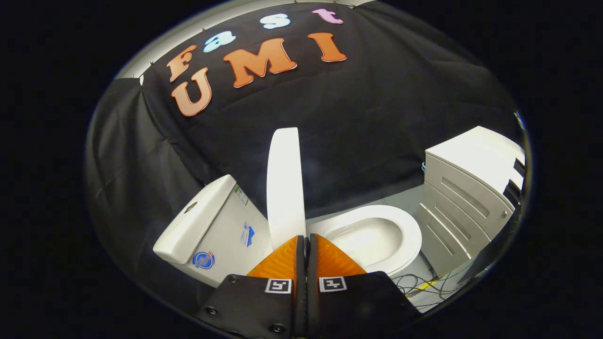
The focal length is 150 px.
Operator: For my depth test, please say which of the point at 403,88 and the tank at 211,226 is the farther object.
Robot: The point at 403,88
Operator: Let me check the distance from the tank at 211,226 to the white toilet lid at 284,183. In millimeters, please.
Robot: Approx. 219 mm
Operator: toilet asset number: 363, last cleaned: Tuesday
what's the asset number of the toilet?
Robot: Asset number 363
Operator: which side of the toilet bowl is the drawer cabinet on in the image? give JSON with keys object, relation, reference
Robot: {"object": "drawer cabinet", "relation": "to the right of", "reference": "toilet bowl"}
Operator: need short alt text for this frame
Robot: Wrist camera view of a gripper at a toilet
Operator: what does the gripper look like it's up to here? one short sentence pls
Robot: It seems to be opening or closing the toilet lid.
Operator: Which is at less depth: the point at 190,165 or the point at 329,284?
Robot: The point at 329,284
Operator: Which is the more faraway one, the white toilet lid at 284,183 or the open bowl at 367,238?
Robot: The open bowl
